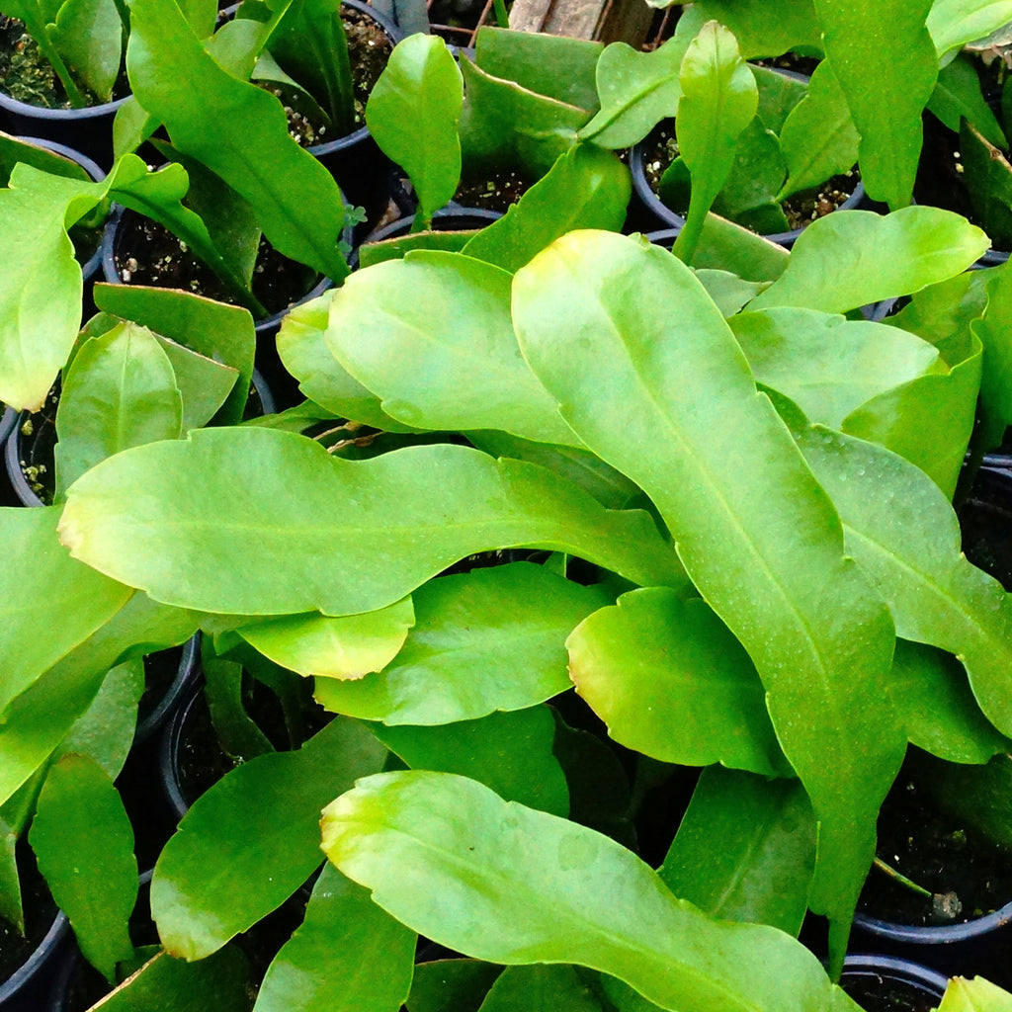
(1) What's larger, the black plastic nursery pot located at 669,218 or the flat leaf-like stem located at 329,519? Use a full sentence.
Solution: For the black plastic nursery pot located at 669,218 versus the flat leaf-like stem located at 329,519, the larger object is the flat leaf-like stem.
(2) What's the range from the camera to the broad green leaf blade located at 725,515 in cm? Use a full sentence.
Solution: From the lens, the broad green leaf blade located at 725,515 is about 49.8 cm away.
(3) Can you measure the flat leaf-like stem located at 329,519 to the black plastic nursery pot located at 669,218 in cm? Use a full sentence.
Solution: A straight line from the flat leaf-like stem located at 329,519 to the black plastic nursery pot located at 669,218 would be 29.1 cm long.
